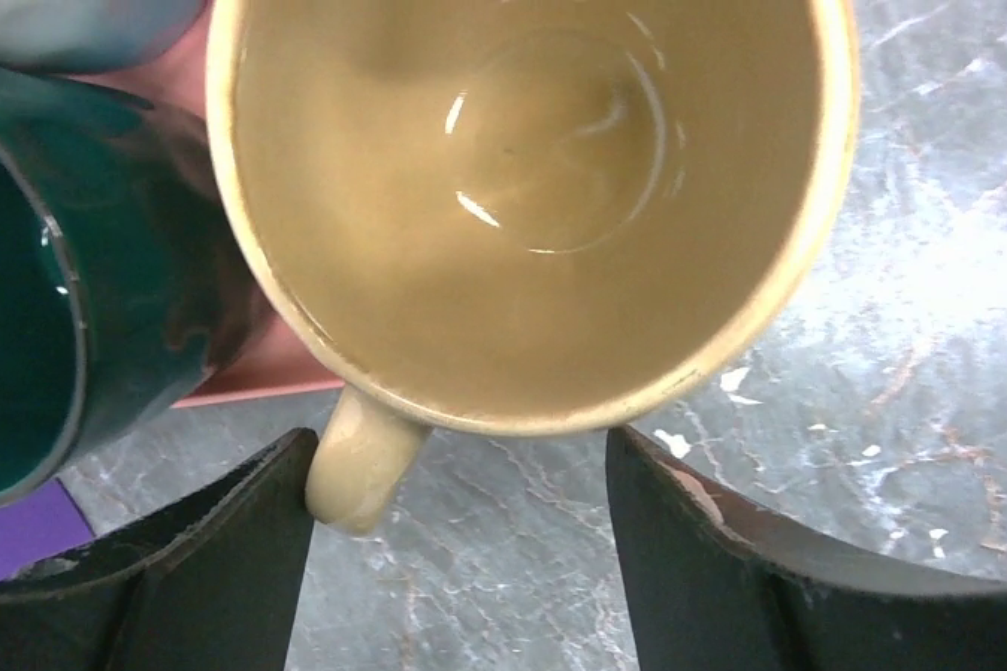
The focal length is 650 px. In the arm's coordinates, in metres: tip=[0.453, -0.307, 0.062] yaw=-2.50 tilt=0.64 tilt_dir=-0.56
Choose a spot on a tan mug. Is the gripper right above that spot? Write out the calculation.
Tan mug: pixel (531, 180)
Where the gripper would land: (501, 379)
Gap right in the image ≈ 0.011 m
Gap up in the image ≈ 0.058 m
Image right, in the arm's axes = (cos(yaw), sin(yaw)) = (cos(-2.50), sin(-2.50)) = (-0.801, -0.598)
Image up, in the arm's axes = (-sin(yaw), cos(yaw)) = (0.598, -0.801)
Move = gap right × image right + gap up × image up = 0.011 × (-0.801, -0.598) + 0.058 × (0.598, -0.801) = (0.026, -0.053) m
New position = tip + move = (0.453, -0.307) + (0.026, -0.053) = (0.479, -0.360) m
Distance to move = √(0.026² + (-0.053)²) = 0.059 m
Lined up (within 0.02 m)? 0.059 ≥ 0.02, so no
